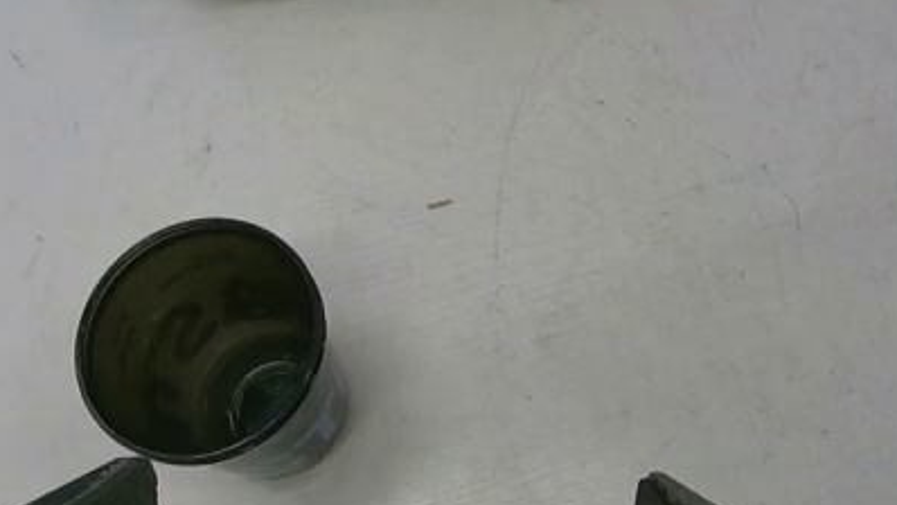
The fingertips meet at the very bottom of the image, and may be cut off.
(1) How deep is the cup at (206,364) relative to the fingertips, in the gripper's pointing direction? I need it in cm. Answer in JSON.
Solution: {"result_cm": 16.6}
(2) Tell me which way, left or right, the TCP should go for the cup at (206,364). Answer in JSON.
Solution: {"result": "left"}
